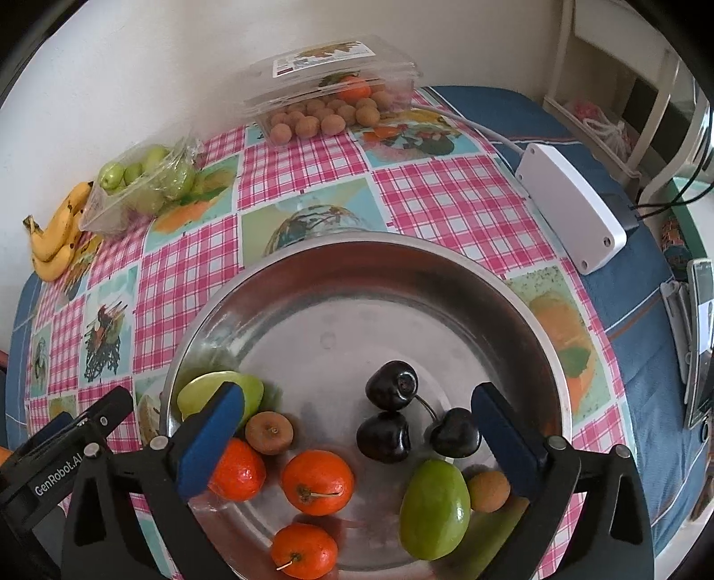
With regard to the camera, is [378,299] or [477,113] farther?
[477,113]

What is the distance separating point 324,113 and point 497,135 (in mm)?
179

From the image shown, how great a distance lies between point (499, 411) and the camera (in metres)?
0.079

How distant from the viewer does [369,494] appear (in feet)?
0.423

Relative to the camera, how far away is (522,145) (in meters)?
0.227

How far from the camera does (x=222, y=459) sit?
0.371 feet

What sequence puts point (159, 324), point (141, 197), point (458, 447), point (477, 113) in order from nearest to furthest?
point (458, 447), point (159, 324), point (141, 197), point (477, 113)

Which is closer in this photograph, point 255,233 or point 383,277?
point 383,277

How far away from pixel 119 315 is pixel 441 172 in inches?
13.18

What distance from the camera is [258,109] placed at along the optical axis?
0.615ft

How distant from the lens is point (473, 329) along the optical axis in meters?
0.151

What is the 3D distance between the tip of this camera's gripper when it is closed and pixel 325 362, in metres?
0.038

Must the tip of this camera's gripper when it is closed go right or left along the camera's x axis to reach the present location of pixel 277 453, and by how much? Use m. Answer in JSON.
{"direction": "left", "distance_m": 0.044}

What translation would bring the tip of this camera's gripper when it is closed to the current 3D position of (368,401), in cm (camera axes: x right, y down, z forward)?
(0.6, 1.8, 2.2)

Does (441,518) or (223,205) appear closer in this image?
(441,518)

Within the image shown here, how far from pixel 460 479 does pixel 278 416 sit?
0.101 m

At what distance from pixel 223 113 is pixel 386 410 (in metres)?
0.403

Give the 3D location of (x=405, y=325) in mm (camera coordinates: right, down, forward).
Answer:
(30, 11, 163)

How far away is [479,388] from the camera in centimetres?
9.5

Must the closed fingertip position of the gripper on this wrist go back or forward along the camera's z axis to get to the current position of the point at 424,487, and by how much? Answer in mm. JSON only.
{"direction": "back", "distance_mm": 22}

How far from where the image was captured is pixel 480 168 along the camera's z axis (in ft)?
0.689

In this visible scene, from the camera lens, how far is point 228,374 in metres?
0.140

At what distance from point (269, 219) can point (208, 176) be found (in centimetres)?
13.7

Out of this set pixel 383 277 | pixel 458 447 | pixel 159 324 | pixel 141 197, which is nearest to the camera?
pixel 458 447

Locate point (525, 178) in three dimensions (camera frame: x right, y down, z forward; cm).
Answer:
(15.3, -11.5, 19.2)

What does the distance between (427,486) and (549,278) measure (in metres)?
0.164

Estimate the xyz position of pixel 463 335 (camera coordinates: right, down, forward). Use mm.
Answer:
(64, 17, 153)
